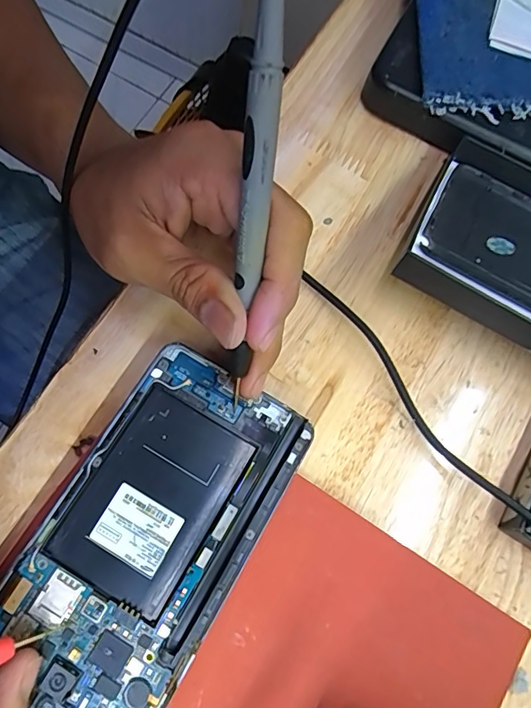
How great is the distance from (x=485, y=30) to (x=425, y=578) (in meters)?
0.293

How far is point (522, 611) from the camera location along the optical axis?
216mm

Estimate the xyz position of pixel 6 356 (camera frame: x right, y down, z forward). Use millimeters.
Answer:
(-196, 2, 359)

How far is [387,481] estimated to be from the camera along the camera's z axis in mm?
225

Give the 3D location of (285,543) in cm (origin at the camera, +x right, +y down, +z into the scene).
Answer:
(0.8, 7.9, 20.3)

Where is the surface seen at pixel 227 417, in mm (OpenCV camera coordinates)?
(-17, 28, 215)

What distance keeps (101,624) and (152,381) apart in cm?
9.8

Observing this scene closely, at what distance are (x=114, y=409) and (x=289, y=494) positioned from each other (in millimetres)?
86

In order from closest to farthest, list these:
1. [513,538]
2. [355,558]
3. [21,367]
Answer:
[355,558] < [513,538] < [21,367]

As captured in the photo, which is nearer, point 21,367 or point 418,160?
point 418,160

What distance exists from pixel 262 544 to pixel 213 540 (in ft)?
0.070

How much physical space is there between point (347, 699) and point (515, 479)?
119 millimetres

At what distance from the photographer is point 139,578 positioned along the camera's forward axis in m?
0.191

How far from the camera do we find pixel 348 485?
0.729ft

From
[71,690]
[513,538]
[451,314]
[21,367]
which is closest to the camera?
[71,690]

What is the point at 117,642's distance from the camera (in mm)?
179

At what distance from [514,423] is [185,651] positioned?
179mm

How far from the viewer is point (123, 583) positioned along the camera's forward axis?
18.9 cm

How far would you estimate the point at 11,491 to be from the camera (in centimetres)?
20.3

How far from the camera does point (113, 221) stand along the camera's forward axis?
0.188 meters

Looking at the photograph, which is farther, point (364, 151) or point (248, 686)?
point (364, 151)

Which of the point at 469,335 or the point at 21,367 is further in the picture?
the point at 21,367

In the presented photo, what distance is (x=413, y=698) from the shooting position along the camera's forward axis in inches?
7.45
